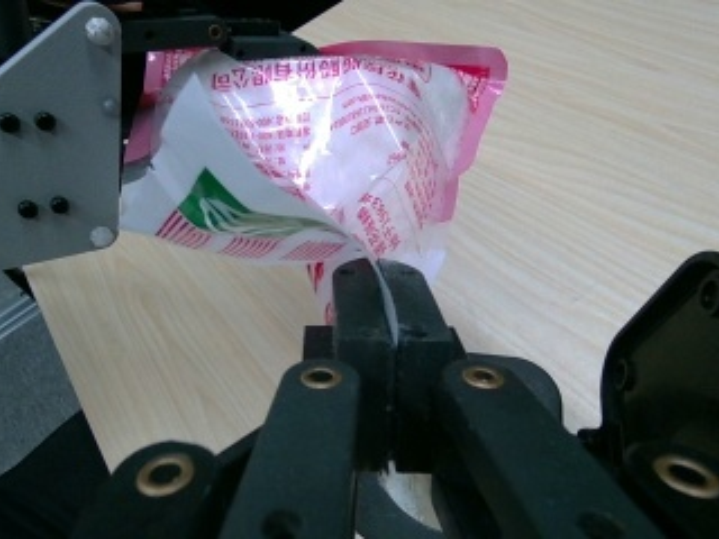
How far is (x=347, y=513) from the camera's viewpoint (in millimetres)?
49

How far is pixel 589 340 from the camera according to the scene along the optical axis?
0.276 meters

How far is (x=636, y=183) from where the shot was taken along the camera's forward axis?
334mm

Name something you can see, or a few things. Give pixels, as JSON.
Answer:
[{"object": "pouch", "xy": [340, 144]}]

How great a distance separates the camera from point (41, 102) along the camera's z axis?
4.05 inches

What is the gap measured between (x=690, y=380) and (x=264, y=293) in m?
0.259

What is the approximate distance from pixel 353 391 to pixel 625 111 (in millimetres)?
390

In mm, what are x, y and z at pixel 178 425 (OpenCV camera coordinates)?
(-109, 94, 288)

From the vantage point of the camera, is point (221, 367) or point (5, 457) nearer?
point (221, 367)

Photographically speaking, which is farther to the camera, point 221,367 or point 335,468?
point 221,367

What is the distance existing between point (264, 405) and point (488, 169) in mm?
230

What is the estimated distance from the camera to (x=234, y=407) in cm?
28.9

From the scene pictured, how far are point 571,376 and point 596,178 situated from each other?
0.150 meters

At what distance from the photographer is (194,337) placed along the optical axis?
324 mm

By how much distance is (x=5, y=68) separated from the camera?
0.317ft

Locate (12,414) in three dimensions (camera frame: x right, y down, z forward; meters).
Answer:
(-0.770, 0.322, 1.033)

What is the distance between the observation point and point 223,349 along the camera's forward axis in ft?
1.034

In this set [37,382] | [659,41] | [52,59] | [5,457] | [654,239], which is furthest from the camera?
[37,382]
